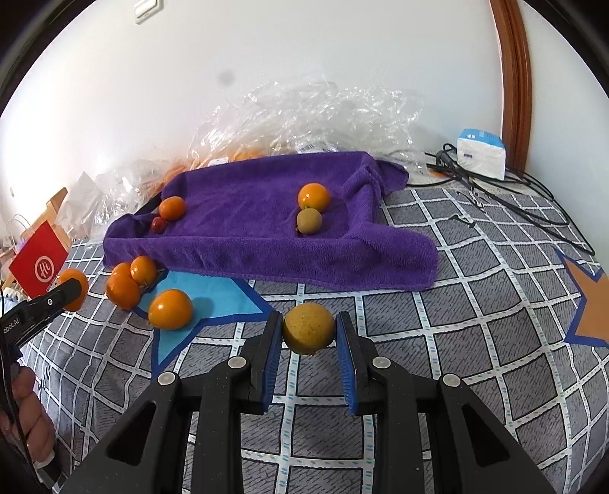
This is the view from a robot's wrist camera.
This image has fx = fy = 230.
> In this image, is the spot at <394, 351> over 2 in away from the camera?
yes
> Depth of the spot at <243, 163> from the viewer, in inches? Tell me briefly.
Looks like 13.4 in.
> From the camera's point of view, is the spot at <191, 102> more than 8 in away?
yes
